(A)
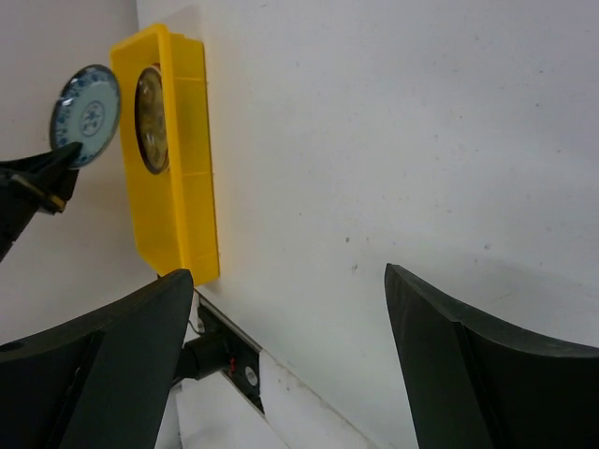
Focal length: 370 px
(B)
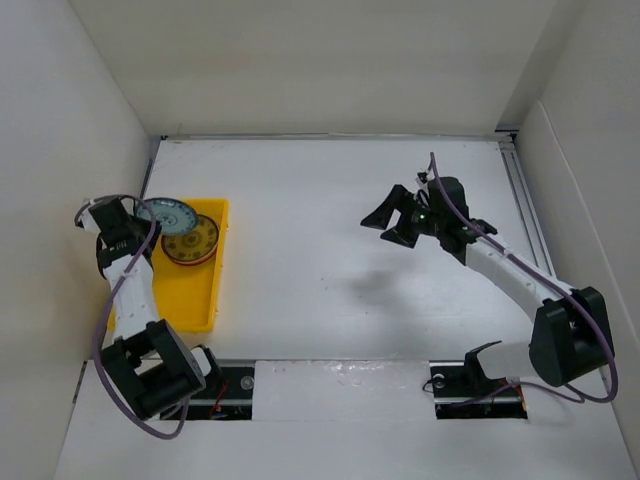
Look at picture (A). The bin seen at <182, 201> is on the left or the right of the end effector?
left
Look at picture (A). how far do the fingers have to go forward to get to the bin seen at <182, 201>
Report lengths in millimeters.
about 270 millimetres
